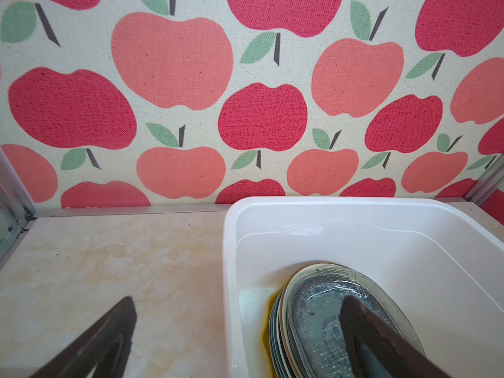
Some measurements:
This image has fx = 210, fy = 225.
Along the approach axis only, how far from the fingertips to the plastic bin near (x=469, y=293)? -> 0.117 meters
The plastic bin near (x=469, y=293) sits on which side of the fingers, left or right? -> right
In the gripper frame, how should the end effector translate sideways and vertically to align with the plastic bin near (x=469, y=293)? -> right 0.288 meters, down 0.145 meters
